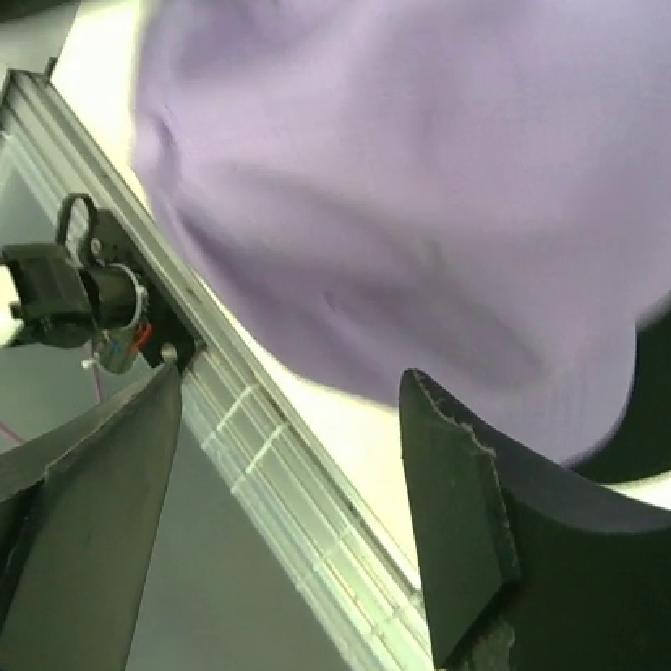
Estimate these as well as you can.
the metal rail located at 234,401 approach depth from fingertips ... 222 millimetres
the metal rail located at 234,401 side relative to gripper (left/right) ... left
